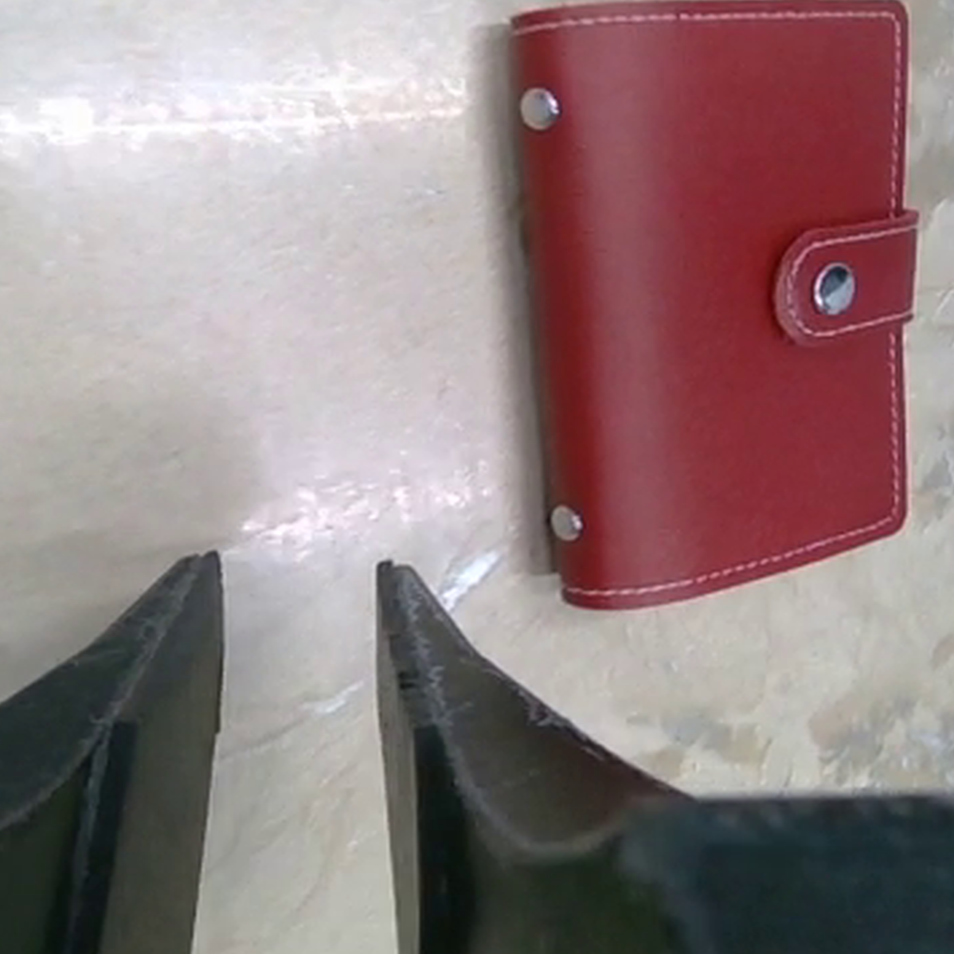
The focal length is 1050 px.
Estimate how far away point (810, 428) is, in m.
0.20
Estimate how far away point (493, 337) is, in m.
0.19
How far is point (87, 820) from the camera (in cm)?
7.0
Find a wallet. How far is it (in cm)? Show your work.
Position in the image: (721, 232)
Opposite edges: (707, 4), (749, 578)
Size in the image = sqrt((749 - 707)^2 + (578 - 4)^2) = 576 px
Actual size: about 10.3 cm
Distance = focal length * actual size / size in the image = 1050 * 10.3 / 576 = 18.8 cm
